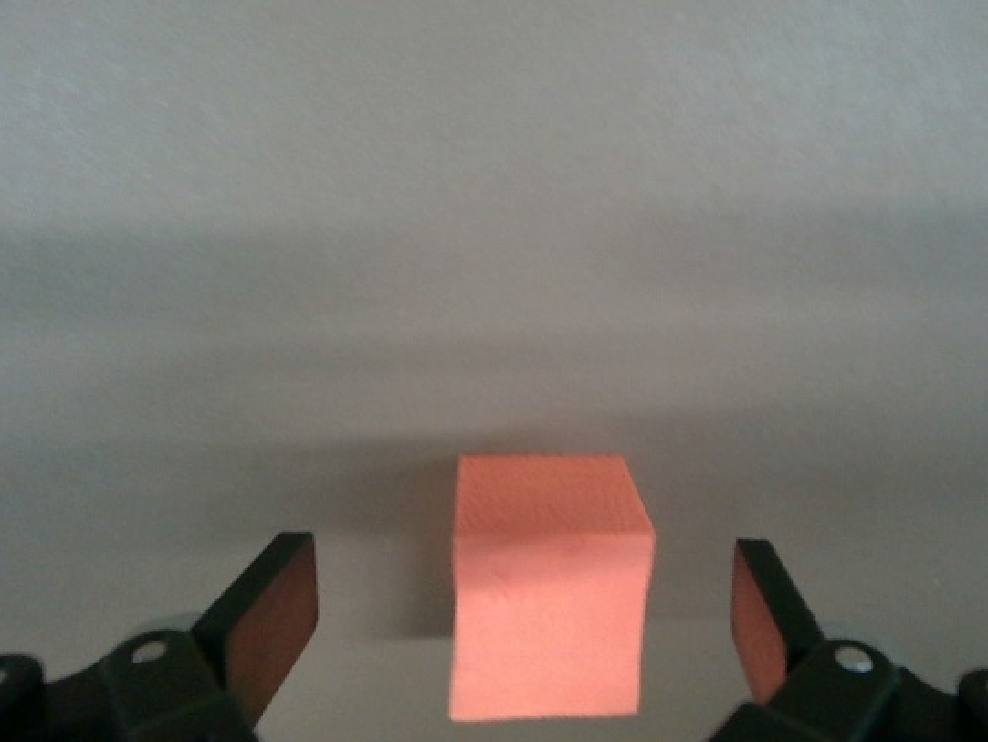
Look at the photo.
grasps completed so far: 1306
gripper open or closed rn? Open.
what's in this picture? A wrist camera view of a plain grey surface with a block and two black gripper fingers at the bottom edges.
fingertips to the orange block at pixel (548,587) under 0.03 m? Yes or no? no
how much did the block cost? Can't tell the block's price from a photo.
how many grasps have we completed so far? 1306 grasps have been completed so far.
